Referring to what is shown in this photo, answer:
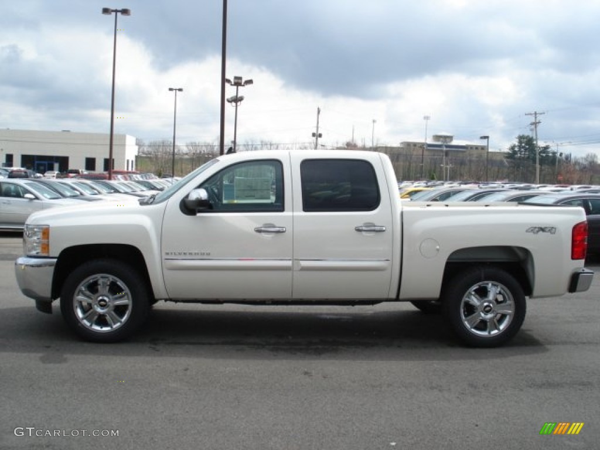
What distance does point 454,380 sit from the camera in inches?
207

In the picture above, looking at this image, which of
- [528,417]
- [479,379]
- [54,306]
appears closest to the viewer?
[528,417]

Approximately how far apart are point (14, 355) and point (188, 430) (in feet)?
8.19

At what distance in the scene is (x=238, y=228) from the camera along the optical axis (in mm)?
5859

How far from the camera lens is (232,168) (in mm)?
6055

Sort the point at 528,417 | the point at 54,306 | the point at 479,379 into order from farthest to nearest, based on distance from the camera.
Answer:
the point at 54,306 → the point at 479,379 → the point at 528,417

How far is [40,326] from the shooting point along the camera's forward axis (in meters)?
6.75

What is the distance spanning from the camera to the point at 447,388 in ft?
16.6

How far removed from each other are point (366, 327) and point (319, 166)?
7.12ft

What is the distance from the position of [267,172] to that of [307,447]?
9.80 feet

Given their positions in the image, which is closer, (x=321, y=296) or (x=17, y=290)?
(x=321, y=296)

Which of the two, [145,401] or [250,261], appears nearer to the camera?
[145,401]

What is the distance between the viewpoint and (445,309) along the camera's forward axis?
20.2 feet

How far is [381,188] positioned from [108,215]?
2.76 meters

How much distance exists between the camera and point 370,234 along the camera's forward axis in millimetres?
5906

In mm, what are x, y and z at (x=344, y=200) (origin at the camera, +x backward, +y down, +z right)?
(-6020, -247, 455)

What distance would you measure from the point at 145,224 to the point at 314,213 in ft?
5.53

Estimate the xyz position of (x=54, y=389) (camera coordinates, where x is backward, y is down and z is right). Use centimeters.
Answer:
(-482, 134, -200)

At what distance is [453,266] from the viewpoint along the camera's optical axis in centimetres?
627

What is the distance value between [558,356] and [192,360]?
3677 millimetres

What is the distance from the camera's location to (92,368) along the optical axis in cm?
534

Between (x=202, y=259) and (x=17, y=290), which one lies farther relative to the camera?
(x=17, y=290)

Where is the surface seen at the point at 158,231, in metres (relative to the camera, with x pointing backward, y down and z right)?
(-5.89, 0.06, -1.41)
